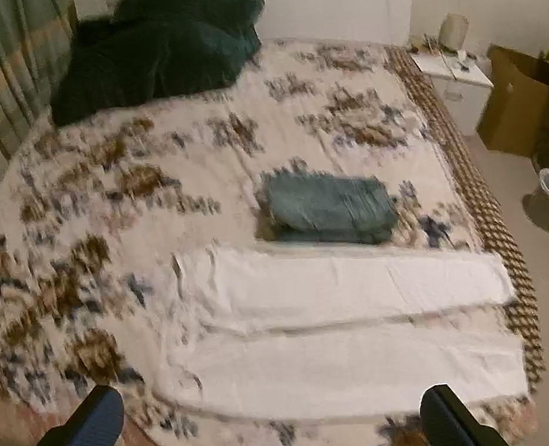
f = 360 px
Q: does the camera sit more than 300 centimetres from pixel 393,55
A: No
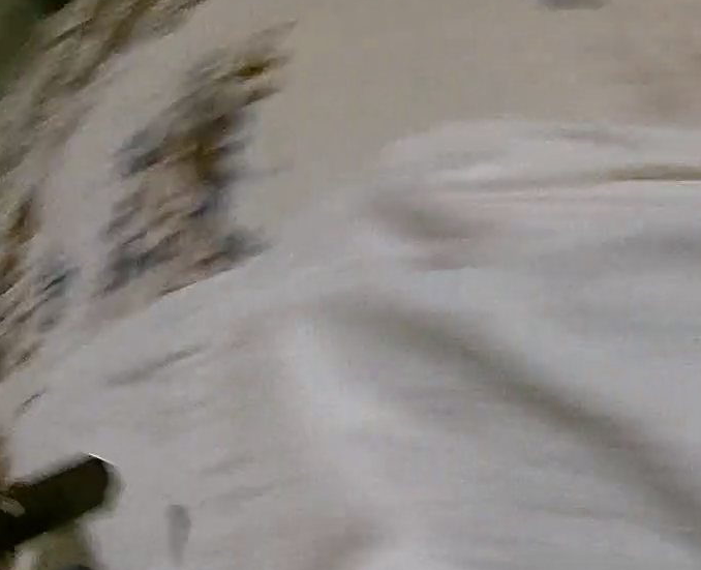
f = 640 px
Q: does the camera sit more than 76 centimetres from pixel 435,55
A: No
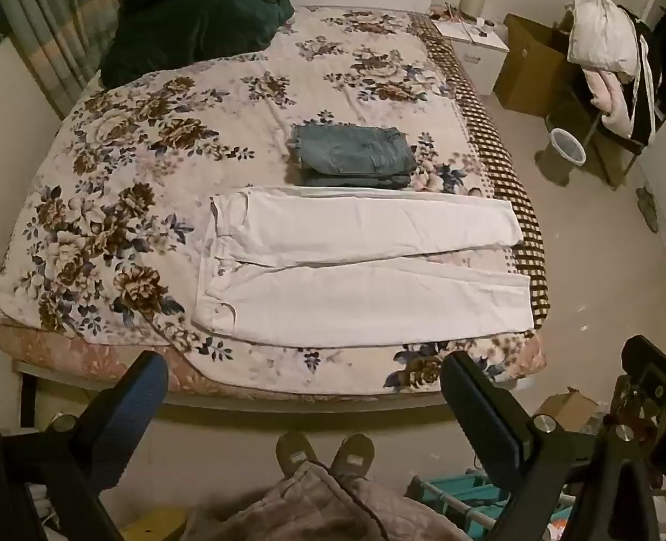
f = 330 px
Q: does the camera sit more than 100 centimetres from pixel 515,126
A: Yes
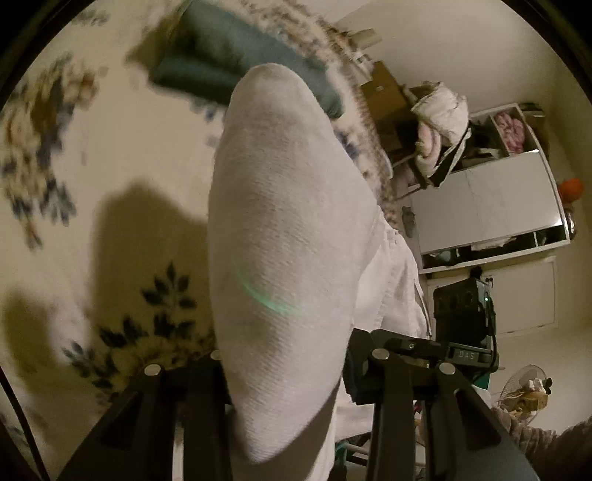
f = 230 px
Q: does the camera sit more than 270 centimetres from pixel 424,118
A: No
